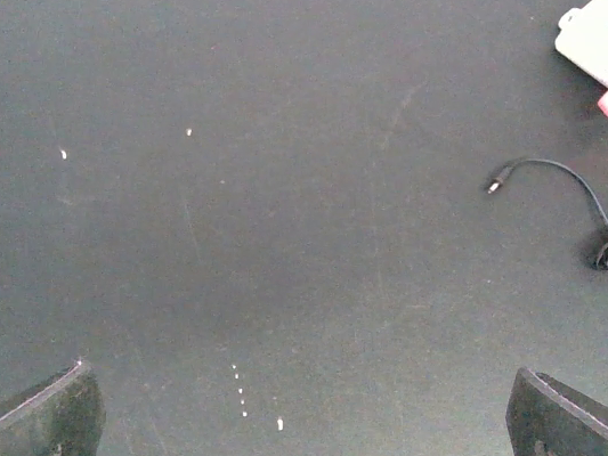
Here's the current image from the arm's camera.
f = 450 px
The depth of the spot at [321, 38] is 365 mm.
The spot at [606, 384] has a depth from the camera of 268 mm.
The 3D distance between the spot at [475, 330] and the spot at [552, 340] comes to 50 mm.
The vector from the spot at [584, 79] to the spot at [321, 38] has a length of 220 mm.
